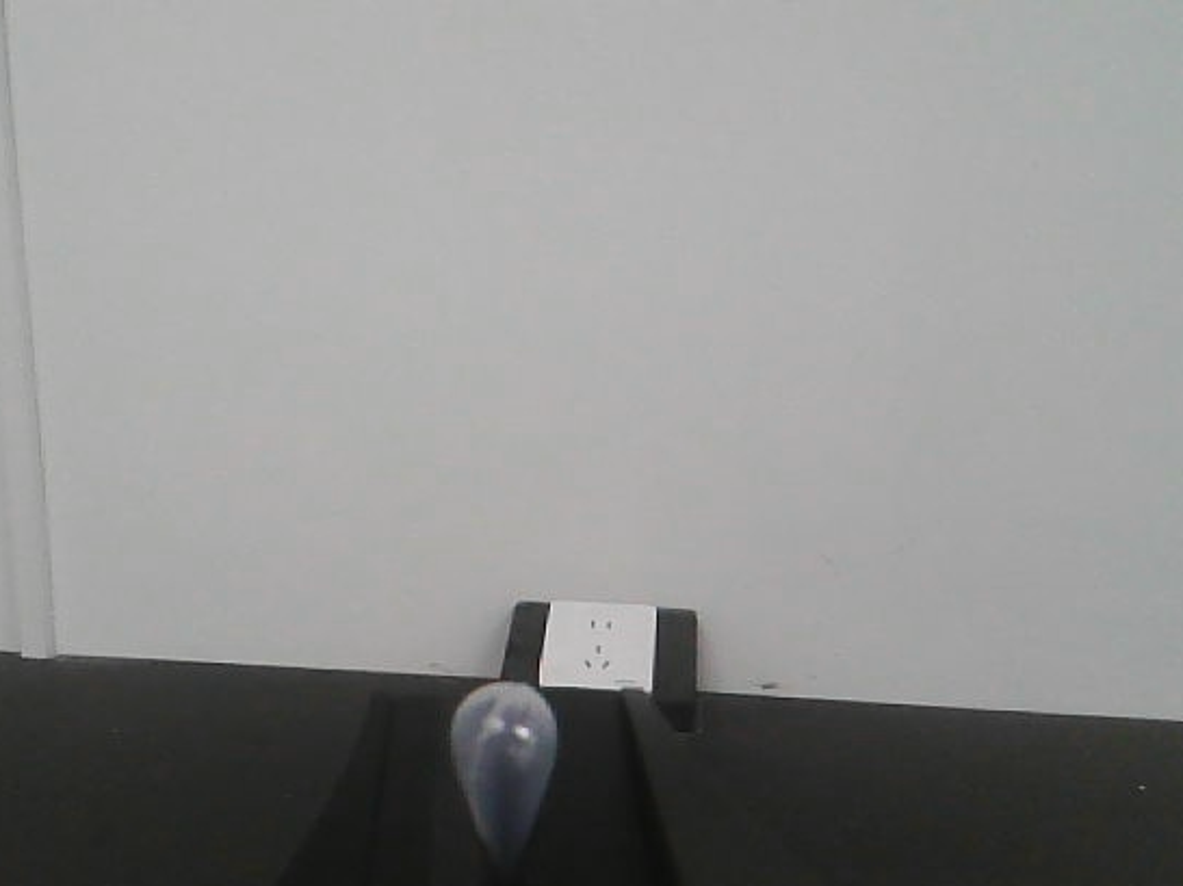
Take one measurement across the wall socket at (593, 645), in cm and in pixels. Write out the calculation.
Actual size ≈ 8.6 cm
Edge pixels: (543, 644), (653, 647)
Size in the image = √((653 - 543)² + (647 - 644)²) = 110 px
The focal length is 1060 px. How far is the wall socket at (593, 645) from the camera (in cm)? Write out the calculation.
Depth = focal length × actual size / size in the image = 1060 × 8.6 / 110 = 82.9 cm
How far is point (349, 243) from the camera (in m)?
0.86
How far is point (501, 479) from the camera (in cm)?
87.0
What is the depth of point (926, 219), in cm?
78.0
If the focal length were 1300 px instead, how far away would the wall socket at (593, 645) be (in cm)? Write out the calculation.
Depth = focal length × actual size / size in the image = 1300 × 8.6 / 110 = 101.6 cm
